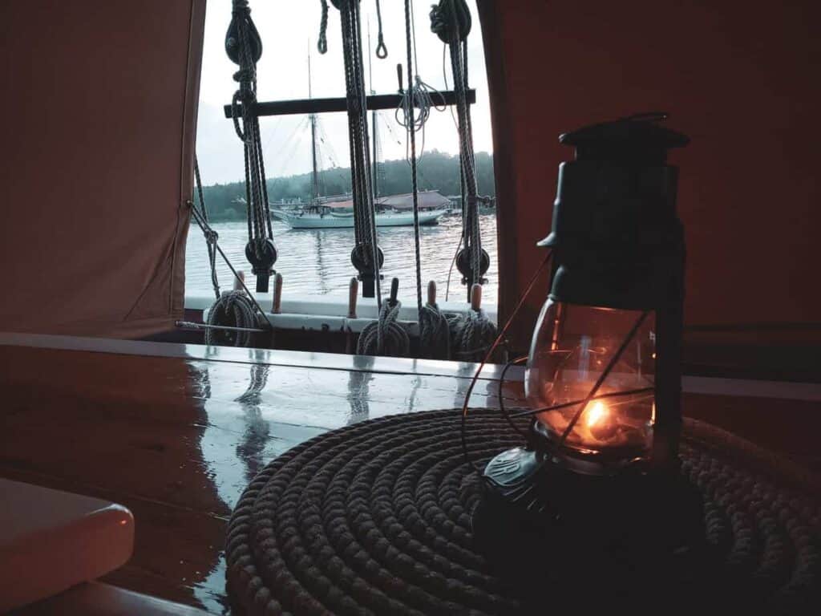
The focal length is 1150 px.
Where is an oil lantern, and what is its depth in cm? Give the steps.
Pixel: (606, 350)
Opposite edges: (586, 550), (628, 116)
Apparent size = sqrt((628 - 586)^2 + (550 - 116)^2) = 436 px
Real size ≈ 24.9 cm
Distance = focal length * real size / apparent size = 1150 * 24.9 / 436 = 65.7 cm
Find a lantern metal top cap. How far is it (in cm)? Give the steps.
Pixel: (620, 147)
Opposite edges: (536, 243), (665, 118)
Apparent size = sqrt((665 - 536)^2 + (243 - 118)^2) = 180 px
Real size ≈ 10.1 cm
Distance = focal length * real size / apparent size = 1150 * 10.1 / 180 = 64.5 cm
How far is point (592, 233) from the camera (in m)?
0.65
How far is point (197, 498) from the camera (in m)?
0.72
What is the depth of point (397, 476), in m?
0.71
